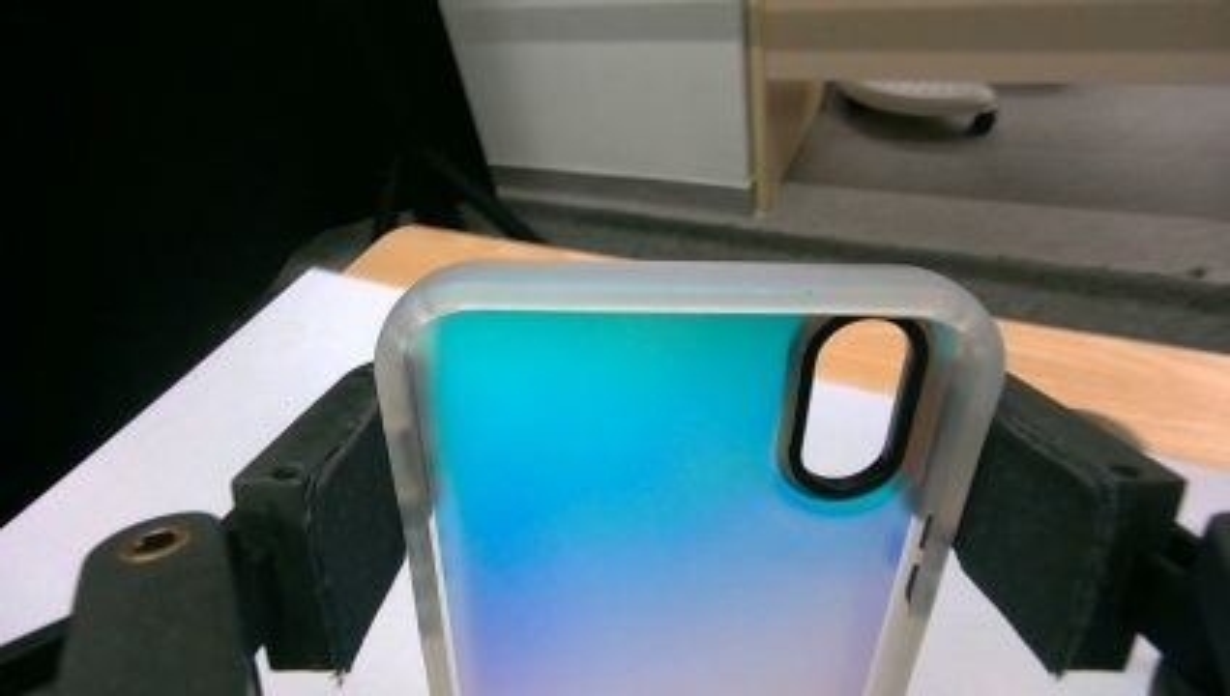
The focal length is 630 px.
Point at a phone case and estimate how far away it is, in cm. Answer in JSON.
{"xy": [639, 566], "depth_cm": 8.6}
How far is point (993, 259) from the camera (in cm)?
129.5
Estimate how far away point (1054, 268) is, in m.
1.246
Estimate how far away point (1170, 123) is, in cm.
151.3
